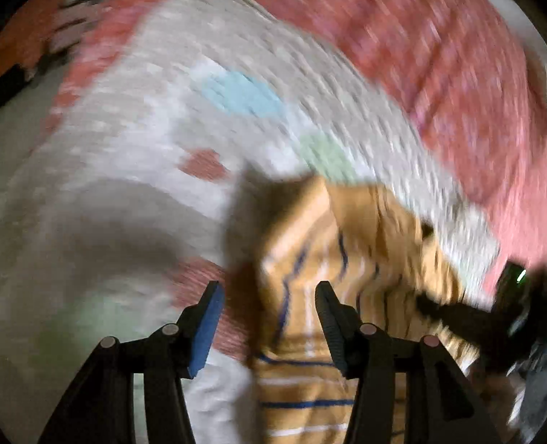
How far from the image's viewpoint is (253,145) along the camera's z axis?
230mm

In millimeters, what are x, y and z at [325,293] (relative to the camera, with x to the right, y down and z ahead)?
(26, 35, 103)

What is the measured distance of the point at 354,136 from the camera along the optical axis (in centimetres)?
25.1

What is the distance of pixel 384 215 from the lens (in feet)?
0.87

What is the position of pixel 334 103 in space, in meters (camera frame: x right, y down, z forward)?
(0.074, -0.144, 0.235)

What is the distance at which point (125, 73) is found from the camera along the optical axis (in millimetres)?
174

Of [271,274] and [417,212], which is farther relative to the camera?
[417,212]

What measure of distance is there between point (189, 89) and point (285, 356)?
272 mm

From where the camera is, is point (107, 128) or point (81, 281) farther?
point (107, 128)

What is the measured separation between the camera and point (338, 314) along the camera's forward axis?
0.09 metres

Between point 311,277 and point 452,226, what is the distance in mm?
350

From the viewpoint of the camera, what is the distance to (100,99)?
0.17 meters

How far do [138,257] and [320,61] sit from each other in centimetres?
27.5

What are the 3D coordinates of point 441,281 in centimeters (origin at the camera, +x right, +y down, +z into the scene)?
(29.2, 10.0, 29.5)

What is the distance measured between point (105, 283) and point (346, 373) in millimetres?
145

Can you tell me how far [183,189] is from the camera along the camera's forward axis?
6.94 inches

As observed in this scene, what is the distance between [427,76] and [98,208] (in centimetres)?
40.6

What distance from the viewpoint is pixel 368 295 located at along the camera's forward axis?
20.5cm

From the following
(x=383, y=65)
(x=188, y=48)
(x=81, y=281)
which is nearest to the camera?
(x=81, y=281)

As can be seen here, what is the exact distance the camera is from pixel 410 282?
0.765ft

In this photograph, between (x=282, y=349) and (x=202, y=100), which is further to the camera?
(x=202, y=100)

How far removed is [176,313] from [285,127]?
0.22 m

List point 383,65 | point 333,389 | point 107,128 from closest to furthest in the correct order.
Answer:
point 333,389 → point 107,128 → point 383,65
